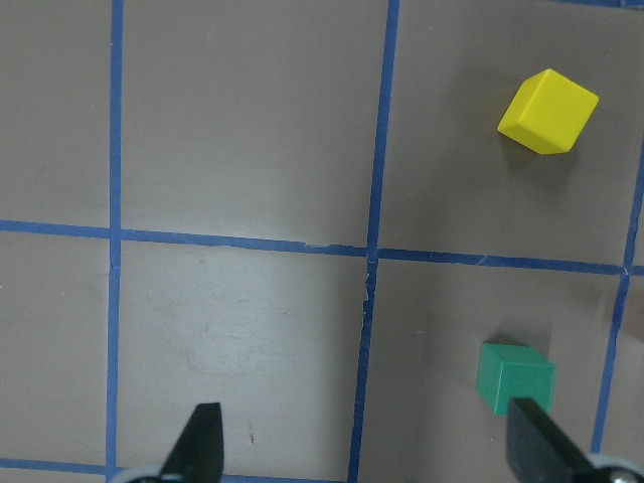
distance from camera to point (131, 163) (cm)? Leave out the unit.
42.3

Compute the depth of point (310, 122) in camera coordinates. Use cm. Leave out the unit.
41.9

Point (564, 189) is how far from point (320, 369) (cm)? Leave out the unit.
28.3

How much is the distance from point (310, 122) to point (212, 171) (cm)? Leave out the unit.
9.9

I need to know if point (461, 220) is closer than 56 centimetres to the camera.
yes

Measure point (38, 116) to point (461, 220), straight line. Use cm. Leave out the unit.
39.4

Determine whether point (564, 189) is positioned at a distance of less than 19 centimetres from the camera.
no

